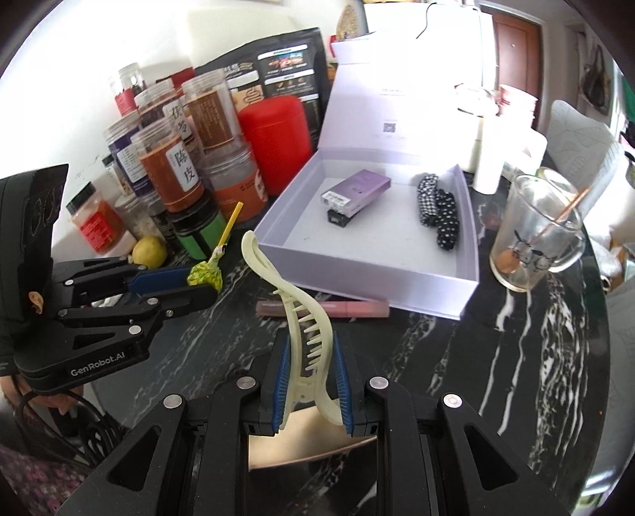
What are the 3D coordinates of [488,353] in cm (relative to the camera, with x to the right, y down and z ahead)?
(16.5, 7.7, 17.5)

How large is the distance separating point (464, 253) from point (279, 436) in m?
0.231

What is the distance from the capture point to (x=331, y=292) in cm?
24.9

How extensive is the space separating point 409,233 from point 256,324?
0.207 m

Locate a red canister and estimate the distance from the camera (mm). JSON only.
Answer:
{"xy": [276, 143], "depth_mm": 306}

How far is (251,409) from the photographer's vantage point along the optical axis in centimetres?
7.0

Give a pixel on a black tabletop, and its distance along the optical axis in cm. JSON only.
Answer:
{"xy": [496, 357], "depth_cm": 17.0}

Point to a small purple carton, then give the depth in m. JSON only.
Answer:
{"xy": [355, 191], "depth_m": 0.294}

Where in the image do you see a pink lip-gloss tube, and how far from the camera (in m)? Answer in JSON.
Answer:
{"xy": [357, 309], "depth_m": 0.220}

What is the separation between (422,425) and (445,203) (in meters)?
0.278

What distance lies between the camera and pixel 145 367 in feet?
0.738

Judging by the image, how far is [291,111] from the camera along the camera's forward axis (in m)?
0.285

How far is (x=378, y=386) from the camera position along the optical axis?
0.075 m

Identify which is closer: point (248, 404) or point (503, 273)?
point (248, 404)

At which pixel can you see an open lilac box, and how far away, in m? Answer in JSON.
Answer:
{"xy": [357, 278], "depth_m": 0.216}

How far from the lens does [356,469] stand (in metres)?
0.141

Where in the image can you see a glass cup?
(532, 238)

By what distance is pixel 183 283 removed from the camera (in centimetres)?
16.5

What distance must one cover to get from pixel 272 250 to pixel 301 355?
13.9 cm

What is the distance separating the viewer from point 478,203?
0.995 feet

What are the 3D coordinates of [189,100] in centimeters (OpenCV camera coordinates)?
(-15.1, -21.0, 21.8)

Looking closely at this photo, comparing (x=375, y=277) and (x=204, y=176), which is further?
(x=204, y=176)

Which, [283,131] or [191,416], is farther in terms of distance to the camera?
[283,131]
